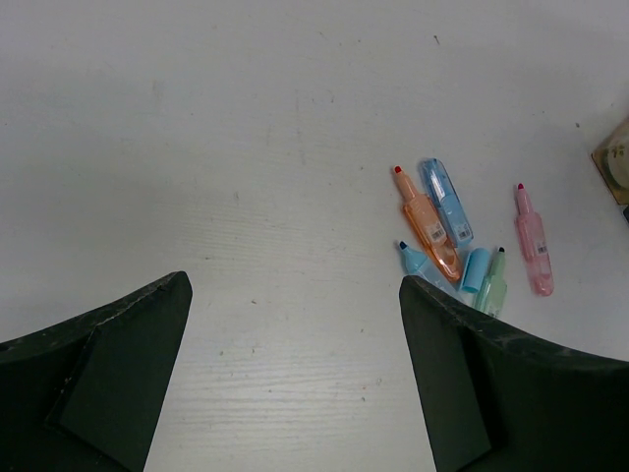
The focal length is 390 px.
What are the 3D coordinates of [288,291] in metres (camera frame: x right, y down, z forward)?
(-0.014, 0.040, 0.301)

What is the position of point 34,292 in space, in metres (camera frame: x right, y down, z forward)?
(-0.172, 0.034, 0.242)

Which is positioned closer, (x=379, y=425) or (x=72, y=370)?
(x=72, y=370)

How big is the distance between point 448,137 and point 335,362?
0.776 feet

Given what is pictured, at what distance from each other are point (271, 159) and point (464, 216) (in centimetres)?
18.3

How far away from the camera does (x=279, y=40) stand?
319mm

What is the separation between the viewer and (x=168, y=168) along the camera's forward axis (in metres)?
0.278

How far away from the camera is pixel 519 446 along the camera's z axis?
0.225 ft

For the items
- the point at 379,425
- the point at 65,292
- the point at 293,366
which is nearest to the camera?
the point at 65,292

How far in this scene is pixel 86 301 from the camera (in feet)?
0.825

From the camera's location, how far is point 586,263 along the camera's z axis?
424 millimetres

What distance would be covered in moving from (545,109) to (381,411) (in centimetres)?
36.7

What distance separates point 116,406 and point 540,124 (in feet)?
1.555

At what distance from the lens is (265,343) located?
29.0cm

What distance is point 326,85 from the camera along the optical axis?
0.330m

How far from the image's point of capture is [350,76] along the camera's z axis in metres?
0.339

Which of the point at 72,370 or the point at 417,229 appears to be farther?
the point at 417,229

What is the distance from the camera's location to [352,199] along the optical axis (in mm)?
328

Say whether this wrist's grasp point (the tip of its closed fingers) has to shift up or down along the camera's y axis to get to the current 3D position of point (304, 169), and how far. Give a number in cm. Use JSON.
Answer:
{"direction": "up", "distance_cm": 7.4}

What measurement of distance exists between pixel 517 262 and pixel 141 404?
0.382 m

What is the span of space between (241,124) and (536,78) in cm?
34.2

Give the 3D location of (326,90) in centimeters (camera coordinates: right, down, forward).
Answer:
(1.7, -12.7, 33.0)

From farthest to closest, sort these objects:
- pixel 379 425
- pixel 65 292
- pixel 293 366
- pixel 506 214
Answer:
pixel 506 214 → pixel 379 425 → pixel 293 366 → pixel 65 292

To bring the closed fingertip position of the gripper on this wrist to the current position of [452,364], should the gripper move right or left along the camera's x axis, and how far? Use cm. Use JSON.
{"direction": "right", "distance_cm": 4.2}

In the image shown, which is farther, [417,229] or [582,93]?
[582,93]

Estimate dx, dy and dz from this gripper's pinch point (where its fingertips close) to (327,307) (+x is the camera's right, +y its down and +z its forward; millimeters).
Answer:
(22, 38, 161)

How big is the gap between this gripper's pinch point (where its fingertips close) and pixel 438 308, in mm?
60
